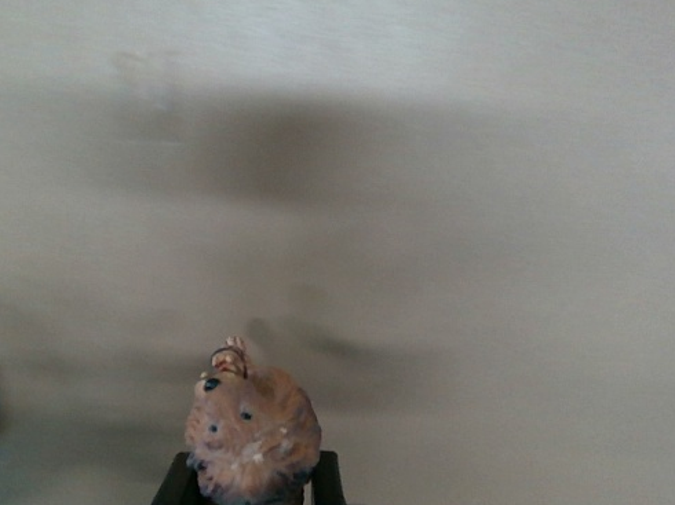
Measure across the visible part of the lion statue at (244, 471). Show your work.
Real size ≈ 2.8 cm
Edges: (196, 471), (312, 471)
Apparent size = 312 - 196 = 116 px
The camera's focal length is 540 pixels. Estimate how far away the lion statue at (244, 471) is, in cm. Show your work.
Distance from the camera = focal length · real size / apparent size = 540 · 2.8 / 116 = 13.0 cm
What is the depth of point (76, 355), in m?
0.22
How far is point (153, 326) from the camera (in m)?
0.21
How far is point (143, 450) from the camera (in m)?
0.23
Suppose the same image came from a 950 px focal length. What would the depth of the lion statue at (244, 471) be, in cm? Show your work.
Distance from the camera = focal length · real size / apparent size = 950 · 2.8 / 116 = 22.9 cm
